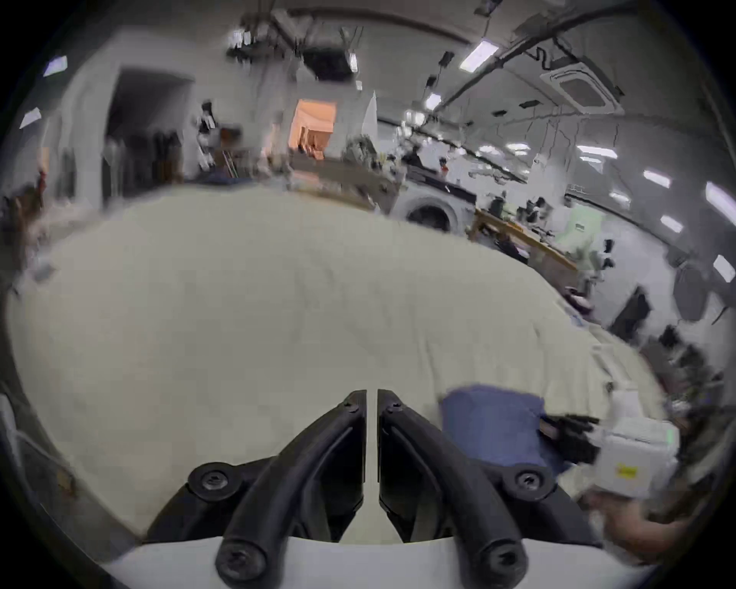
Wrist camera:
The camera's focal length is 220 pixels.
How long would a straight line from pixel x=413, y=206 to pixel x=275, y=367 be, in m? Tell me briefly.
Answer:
1.501 m
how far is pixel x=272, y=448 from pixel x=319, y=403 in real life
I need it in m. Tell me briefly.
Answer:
Best guess: 0.060 m.
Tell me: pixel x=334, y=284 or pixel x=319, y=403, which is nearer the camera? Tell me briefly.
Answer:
Pixel x=319, y=403 is in front.
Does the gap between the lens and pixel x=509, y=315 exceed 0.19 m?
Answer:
yes
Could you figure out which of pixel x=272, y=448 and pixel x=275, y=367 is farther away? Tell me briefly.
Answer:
Pixel x=275, y=367, I'd say.
